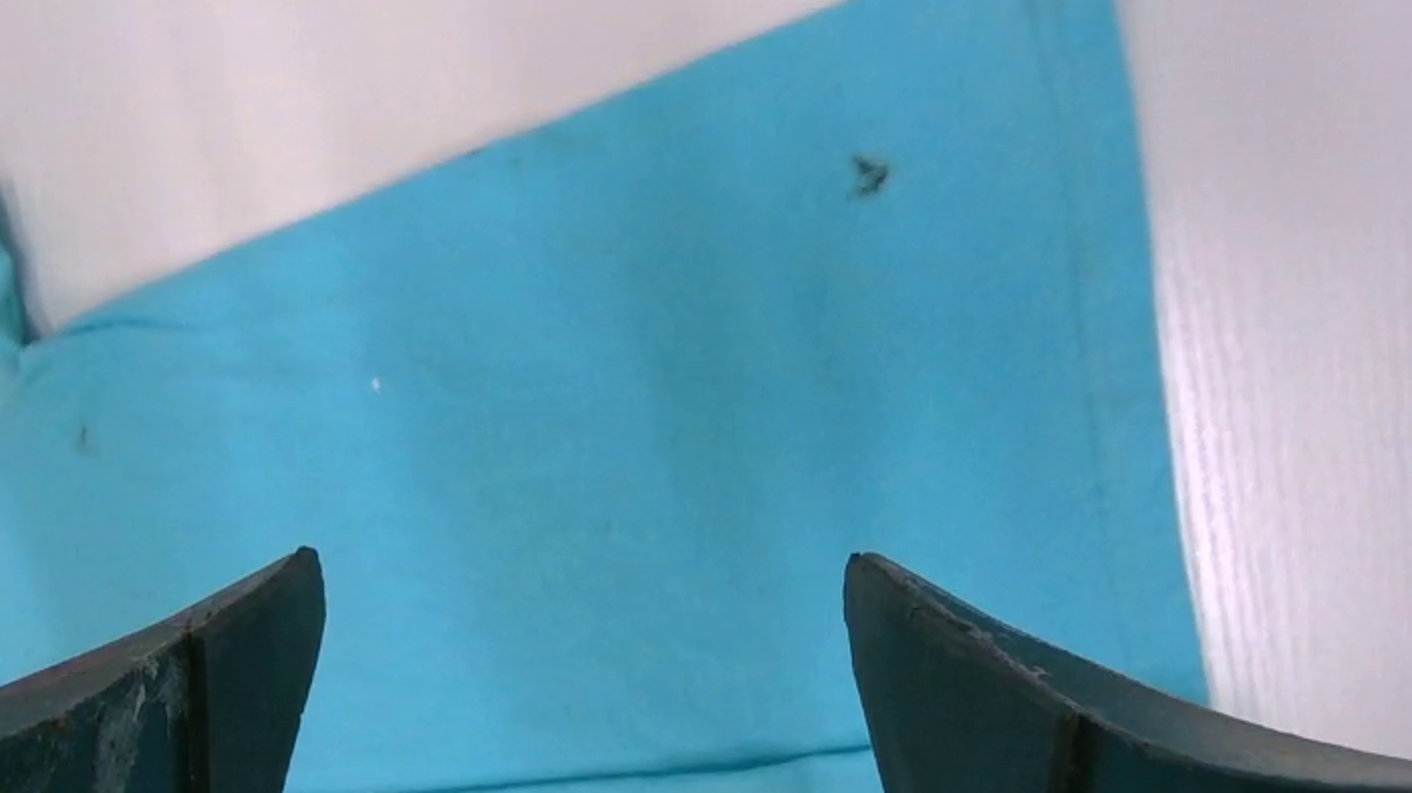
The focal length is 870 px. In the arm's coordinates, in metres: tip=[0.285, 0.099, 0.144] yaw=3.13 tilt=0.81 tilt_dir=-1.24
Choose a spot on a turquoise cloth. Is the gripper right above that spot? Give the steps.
Turquoise cloth: pixel (732, 339)
Where the gripper would land: (730, 469)
Gap right in the picture: about 0.000 m
Gap up in the picture: about 0.040 m
Picture right, in the arm's axes = (cos(yaw), sin(yaw)) = (cos(3.13), sin(3.13)) = (-1.000, 0.012)
Picture up, in the arm's axes = (-sin(yaw), cos(yaw)) = (-0.012, -1.000)
Move = gap right * picture right + gap up * picture up = 0.000 * (-1.000, 0.012) + 0.040 * (-0.012, -1.000) = (0.000, -0.040) m
New position = tip + move = (0.285, 0.099) + (0.000, -0.040) = (0.285, 0.059) m
Distance to move = sqrt(0.000^2 + (-0.040)^2) = 0.040 m
Lined up (within 0.02 m)? 0.040 >= 0.02, so no
